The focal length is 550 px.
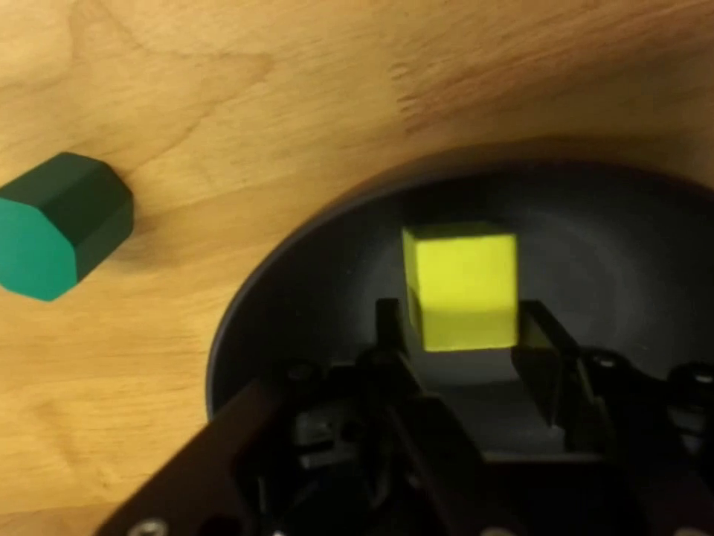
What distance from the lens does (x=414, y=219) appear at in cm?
18.3

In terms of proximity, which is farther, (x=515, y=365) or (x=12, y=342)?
(x=12, y=342)

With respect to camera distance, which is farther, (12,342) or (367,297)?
(12,342)

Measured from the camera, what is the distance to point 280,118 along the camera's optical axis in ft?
0.592

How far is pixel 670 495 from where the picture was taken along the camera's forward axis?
77 mm

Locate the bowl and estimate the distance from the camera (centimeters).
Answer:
(574, 268), 19.1 centimeters

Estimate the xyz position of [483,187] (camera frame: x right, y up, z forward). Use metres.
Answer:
(0.040, 0.025, 0.170)

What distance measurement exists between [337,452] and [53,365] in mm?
199

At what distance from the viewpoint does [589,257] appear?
188 mm

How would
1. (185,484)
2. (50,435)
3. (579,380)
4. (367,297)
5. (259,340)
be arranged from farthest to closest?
(50,435)
(367,297)
(259,340)
(579,380)
(185,484)

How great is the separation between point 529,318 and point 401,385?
5.9cm

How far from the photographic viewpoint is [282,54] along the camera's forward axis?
0.169m

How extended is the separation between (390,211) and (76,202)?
0.339 feet

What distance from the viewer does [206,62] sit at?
6.84 inches

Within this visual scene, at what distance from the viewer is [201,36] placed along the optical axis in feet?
0.558

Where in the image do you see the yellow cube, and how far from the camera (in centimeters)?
(468, 290), 15.5 centimeters

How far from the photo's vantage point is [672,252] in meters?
0.166

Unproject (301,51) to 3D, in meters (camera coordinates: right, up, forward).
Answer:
(-0.017, 0.067, 0.168)
